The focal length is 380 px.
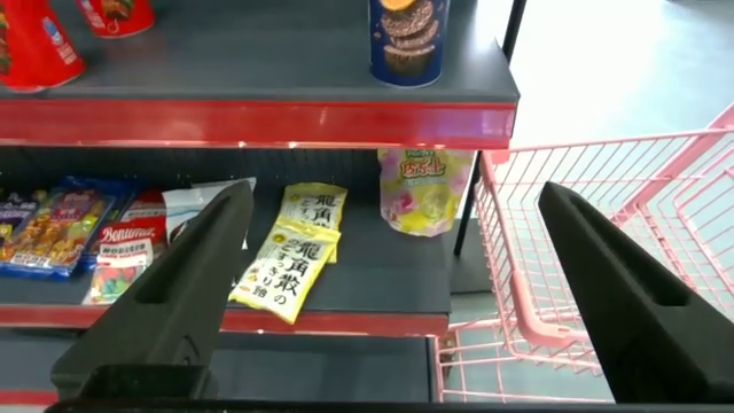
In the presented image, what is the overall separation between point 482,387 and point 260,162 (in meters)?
0.786

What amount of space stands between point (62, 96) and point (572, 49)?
2797 mm

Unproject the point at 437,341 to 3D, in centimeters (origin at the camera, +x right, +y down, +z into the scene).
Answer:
(18.1, 34.6, 98.9)

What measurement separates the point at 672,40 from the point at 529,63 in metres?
1.058

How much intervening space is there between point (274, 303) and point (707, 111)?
2.492 meters

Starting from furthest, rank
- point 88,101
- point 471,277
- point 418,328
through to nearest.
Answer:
point 471,277
point 418,328
point 88,101

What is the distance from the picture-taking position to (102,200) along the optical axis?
77.5 cm

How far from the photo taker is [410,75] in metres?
0.317

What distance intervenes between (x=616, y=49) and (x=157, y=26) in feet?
9.299

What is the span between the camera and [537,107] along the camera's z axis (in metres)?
2.053

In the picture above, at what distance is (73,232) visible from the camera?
72.5 cm

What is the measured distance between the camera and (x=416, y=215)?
2.322 feet

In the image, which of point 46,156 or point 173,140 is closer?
point 173,140

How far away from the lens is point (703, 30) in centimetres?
258.7

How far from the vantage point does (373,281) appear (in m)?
0.678

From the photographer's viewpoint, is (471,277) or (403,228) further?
(471,277)

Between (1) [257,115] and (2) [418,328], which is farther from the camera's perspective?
(2) [418,328]

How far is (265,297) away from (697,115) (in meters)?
2.441

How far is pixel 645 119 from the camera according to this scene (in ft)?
6.493

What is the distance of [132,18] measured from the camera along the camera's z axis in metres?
0.407

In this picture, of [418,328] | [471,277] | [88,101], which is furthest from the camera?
[471,277]

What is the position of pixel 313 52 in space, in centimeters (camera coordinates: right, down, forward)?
(-5.5, -15.8, 38.0)

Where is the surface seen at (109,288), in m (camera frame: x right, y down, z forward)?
(-0.456, 0.140, 0.664)
